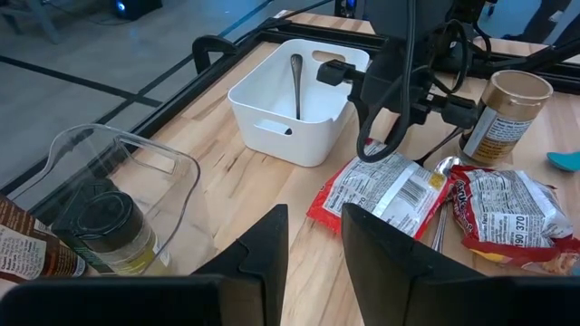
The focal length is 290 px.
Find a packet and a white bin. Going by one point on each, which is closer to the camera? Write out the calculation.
Packet: pixel (390, 186), depth ≈ 30.1 cm
White bin: pixel (260, 96), depth ≈ 43.9 cm
Comparison: 30.1 < 43.9
Closer to the camera: packet
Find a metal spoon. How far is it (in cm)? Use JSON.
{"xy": [451, 161], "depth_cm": 35.7}
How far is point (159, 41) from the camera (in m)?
2.796
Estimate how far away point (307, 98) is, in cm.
49.5
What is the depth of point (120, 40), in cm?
283.6
